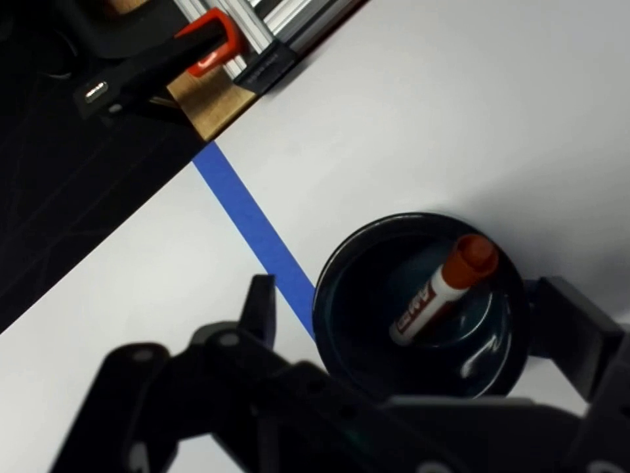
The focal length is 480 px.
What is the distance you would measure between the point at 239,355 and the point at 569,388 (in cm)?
26.8

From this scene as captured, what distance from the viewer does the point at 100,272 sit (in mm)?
392

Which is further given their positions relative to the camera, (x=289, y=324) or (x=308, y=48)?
(x=289, y=324)

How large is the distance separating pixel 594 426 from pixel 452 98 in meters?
0.250

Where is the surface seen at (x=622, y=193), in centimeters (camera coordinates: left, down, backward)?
(-17.6, -2.5, -27.7)

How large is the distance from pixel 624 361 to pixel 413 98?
232 millimetres

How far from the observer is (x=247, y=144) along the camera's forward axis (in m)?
0.340

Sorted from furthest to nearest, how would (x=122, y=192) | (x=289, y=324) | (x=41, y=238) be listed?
(x=41, y=238)
(x=122, y=192)
(x=289, y=324)

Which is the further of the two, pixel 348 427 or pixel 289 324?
pixel 289 324

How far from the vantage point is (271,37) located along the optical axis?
0.286 meters

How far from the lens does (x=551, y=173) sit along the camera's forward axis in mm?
286

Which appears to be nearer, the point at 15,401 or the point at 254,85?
the point at 254,85

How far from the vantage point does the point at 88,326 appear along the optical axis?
401 mm

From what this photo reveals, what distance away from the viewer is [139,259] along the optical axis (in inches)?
14.91

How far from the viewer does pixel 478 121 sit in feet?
0.966

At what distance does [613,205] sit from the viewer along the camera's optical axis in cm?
27.9

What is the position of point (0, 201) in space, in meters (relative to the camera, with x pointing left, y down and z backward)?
(0.971, -0.108, -1.483)

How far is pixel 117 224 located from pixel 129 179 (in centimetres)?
13.8

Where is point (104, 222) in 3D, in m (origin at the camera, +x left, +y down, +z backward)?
(0.599, -0.040, -1.369)

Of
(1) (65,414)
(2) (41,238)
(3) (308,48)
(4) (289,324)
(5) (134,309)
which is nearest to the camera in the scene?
(3) (308,48)

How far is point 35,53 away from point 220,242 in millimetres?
1339

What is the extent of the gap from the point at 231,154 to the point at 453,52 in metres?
0.162

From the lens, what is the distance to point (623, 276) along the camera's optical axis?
283mm
